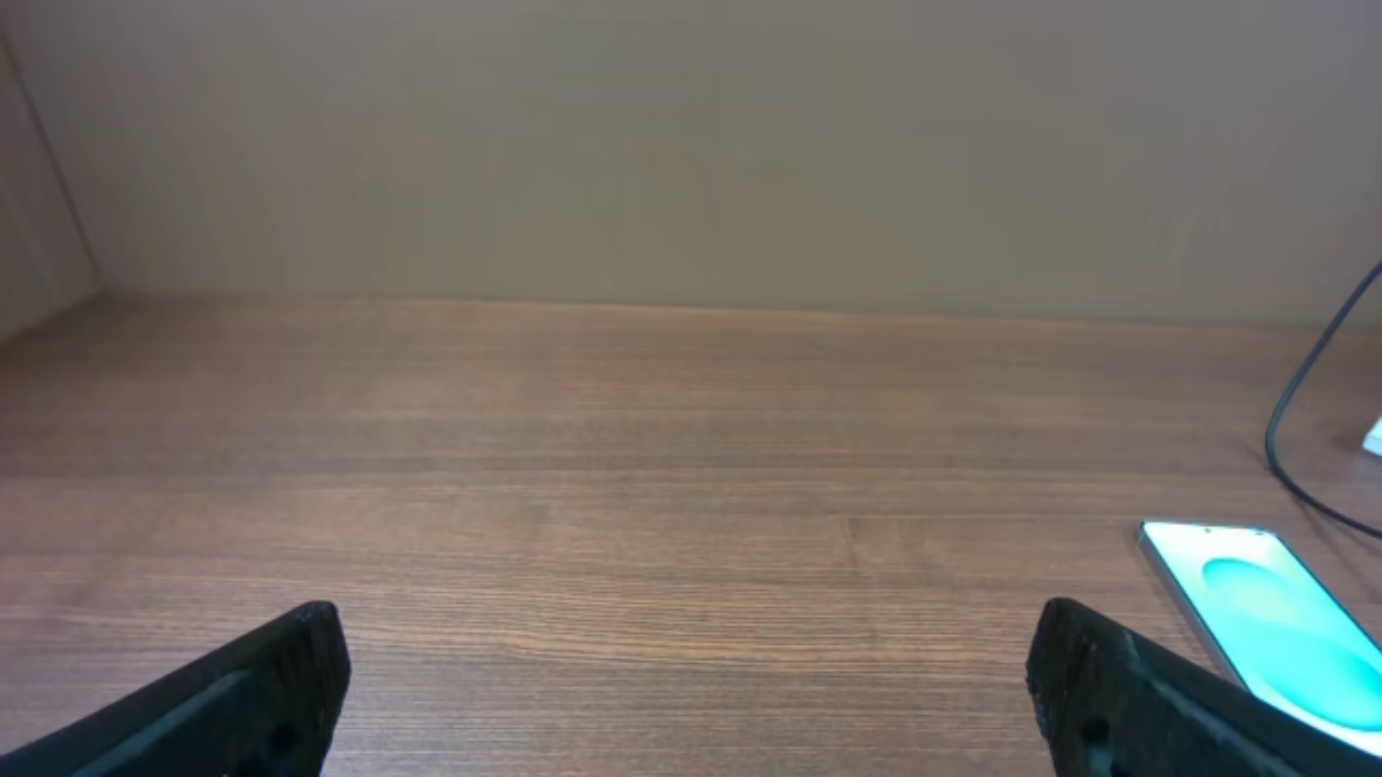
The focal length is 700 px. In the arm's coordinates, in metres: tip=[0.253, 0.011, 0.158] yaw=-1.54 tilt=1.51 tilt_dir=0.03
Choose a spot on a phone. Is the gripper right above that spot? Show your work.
Phone: pixel (1283, 637)
Spot straight below the gripper: below the picture
Gap right in the picture ≈ 0.274 m
Gap up in the picture ≈ 0.155 m
Picture right, in the arm's axes = (cos(yaw), sin(yaw)) = (cos(-1.54), sin(-1.54)) = (0.031, -1.000)
Picture up, in the arm's axes = (-sin(yaw), cos(yaw)) = (1.000, 0.031)
Move = gap right · picture right + gap up · picture up = 0.274 · (0.031, -1.000) + 0.155 · (1.000, 0.031) = (0.163, -0.269) m
New position = tip + move = (0.253, 0.011) + (0.163, -0.269) = (0.416, -0.258) m
Distance to move = √(0.163² + (-0.269)²) = 0.315 m
Lined up (within 0.02 m)? 0.315 ≥ 0.02, so no
